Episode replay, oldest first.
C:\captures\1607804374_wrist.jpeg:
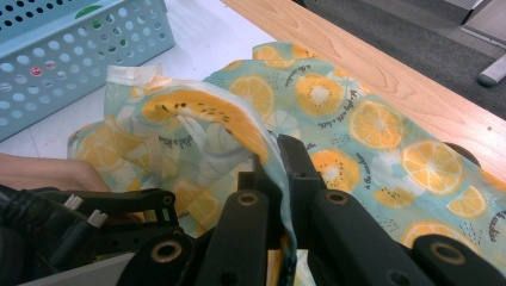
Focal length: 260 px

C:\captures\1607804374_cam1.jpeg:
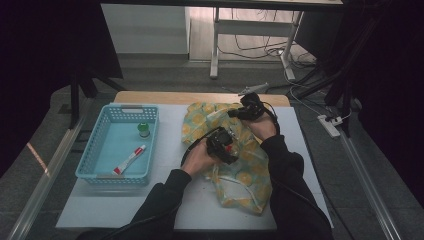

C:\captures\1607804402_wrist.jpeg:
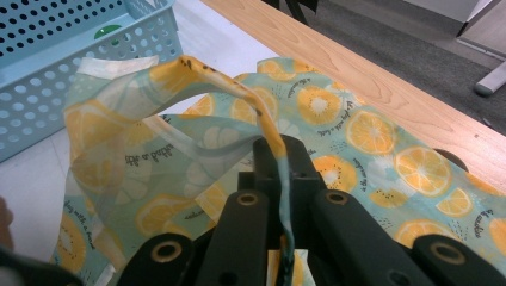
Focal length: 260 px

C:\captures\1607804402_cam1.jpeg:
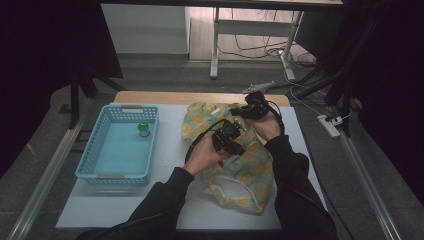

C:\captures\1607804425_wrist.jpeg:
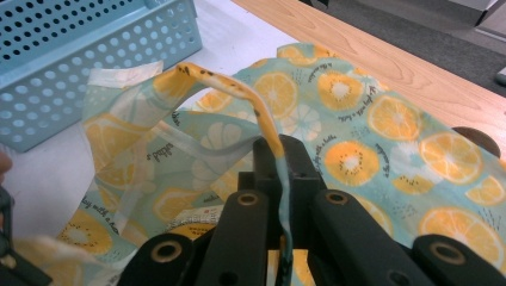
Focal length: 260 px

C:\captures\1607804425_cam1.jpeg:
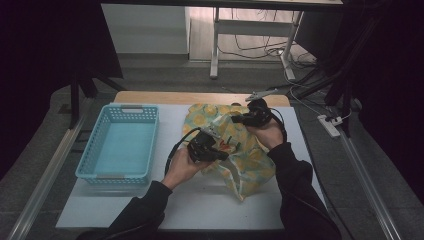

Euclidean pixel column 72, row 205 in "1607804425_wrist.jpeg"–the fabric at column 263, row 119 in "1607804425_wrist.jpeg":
267 mm
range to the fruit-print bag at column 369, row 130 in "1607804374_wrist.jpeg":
238 mm
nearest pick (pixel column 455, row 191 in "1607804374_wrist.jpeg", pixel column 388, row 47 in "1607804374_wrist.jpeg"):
pixel column 455, row 191 in "1607804374_wrist.jpeg"
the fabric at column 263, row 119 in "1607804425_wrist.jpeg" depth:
85 mm
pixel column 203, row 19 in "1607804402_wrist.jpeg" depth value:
428 mm
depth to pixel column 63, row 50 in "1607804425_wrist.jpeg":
417 mm
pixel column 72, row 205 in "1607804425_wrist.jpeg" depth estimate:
261 mm
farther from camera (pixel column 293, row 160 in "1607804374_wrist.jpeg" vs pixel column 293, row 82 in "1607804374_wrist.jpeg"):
pixel column 293, row 82 in "1607804374_wrist.jpeg"
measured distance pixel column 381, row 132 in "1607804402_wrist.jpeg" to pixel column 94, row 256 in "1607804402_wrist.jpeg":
271 mm
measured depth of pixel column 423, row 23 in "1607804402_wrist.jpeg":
1331 mm
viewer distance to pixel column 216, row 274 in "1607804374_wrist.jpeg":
48 mm
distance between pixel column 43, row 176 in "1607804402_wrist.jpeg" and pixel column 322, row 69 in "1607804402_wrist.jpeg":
366 mm
